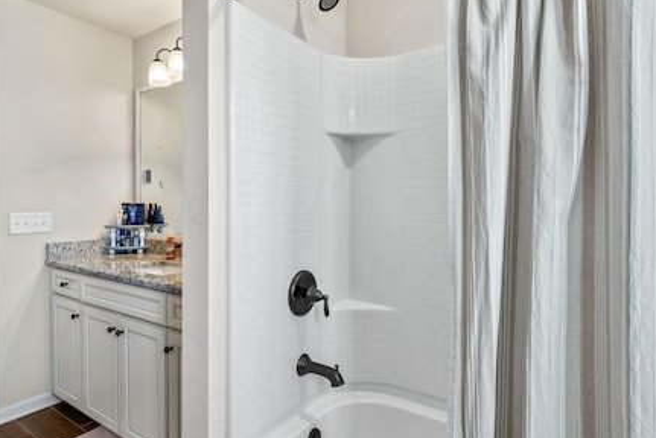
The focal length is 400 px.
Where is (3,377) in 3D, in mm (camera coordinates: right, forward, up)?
(-1829, 2190, -891)

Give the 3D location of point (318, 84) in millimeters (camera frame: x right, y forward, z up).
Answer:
(-45, 1680, 574)

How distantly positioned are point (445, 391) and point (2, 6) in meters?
3.03

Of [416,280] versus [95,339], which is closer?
[416,280]

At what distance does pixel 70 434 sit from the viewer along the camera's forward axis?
2.11 meters

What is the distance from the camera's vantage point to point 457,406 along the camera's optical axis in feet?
2.59

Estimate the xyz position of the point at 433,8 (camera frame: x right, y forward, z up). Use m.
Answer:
(0.45, 1.75, 0.93)

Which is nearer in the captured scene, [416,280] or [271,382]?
[271,382]

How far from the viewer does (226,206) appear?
1.26 m

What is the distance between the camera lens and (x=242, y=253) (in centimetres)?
130

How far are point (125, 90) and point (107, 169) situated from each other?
589 mm

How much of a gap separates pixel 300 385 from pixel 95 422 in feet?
4.74

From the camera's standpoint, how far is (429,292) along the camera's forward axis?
171 cm

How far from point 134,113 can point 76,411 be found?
1.96 metres

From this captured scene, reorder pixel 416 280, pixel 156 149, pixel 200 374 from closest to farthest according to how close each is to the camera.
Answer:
pixel 200 374
pixel 416 280
pixel 156 149

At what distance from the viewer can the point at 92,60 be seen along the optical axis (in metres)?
2.57

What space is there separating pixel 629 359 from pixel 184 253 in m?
1.15

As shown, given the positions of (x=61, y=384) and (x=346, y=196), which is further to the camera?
(x=61, y=384)

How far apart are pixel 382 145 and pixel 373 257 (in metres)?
0.52

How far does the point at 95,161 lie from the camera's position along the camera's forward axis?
2.60 metres

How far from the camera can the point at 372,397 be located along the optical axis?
1765 millimetres

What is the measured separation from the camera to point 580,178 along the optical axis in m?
0.74

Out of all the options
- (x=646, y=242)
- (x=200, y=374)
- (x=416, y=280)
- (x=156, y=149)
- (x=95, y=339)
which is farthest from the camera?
(x=156, y=149)
